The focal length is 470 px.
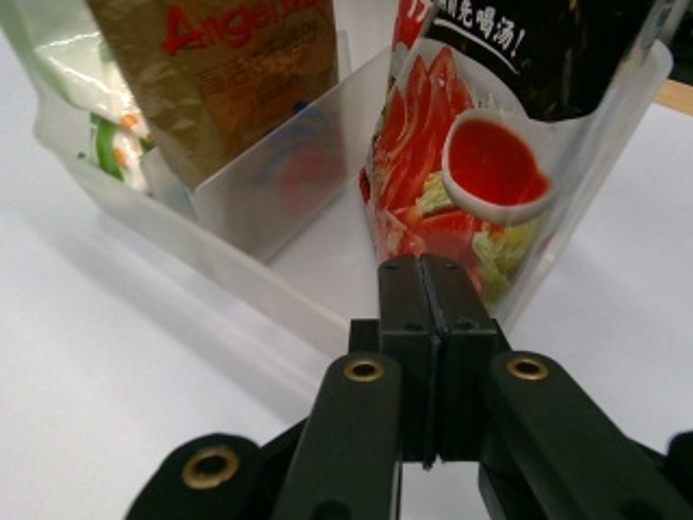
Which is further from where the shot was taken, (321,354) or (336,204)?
(336,204)

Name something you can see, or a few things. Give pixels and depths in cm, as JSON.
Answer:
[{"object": "bin", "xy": [278, 293], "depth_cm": 16.0}, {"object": "red pouch", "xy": [462, 163], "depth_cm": 14.3}]

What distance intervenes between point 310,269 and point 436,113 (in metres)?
0.097

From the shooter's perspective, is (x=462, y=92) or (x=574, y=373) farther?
(x=574, y=373)

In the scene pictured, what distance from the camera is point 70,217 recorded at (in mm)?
253

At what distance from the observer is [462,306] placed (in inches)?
3.39

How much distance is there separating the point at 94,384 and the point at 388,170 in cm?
14.3

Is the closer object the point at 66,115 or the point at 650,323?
the point at 650,323

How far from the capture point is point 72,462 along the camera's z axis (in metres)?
0.173

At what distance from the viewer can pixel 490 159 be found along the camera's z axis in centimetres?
13.4

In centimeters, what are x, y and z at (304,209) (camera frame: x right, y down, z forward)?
(-1.9, -2.4, 22.5)

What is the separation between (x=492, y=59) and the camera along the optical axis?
125 millimetres

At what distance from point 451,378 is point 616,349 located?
0.467 feet

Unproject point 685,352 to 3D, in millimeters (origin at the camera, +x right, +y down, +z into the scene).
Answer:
(139, 38, 182)

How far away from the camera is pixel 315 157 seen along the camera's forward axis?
0.209m

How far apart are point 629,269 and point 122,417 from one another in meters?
0.224

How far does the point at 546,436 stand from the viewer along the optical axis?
56 mm

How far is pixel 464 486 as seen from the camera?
15.8 centimetres
